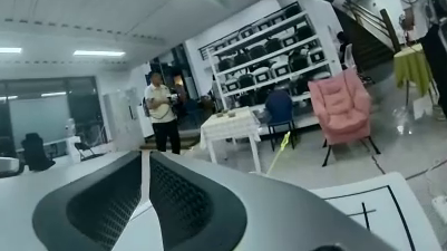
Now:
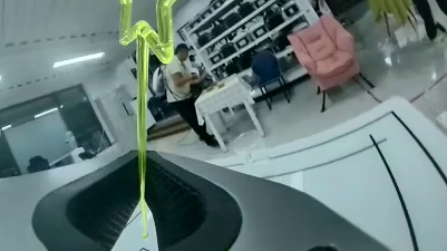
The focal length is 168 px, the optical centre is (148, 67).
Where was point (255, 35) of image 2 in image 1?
[277, 73]
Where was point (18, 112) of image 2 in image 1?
[27, 86]
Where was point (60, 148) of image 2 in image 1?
[58, 132]
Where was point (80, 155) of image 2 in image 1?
[76, 144]
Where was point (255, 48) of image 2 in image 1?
[273, 86]
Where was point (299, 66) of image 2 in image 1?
[312, 114]
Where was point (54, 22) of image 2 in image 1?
[85, 13]
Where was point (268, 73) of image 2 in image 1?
[280, 113]
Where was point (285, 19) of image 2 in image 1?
[310, 64]
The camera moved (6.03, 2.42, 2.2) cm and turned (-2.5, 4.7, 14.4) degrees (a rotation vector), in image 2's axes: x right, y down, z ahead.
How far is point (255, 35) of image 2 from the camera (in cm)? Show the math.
Same point in image 1: (277, 73)
Lens distortion: too large to triangulate
Depth by eye ≈ 256.2 cm
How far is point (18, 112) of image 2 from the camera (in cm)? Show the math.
Same point in image 1: (27, 86)
Lens distortion: too large to triangulate
Depth by eye ≈ 372.7 cm
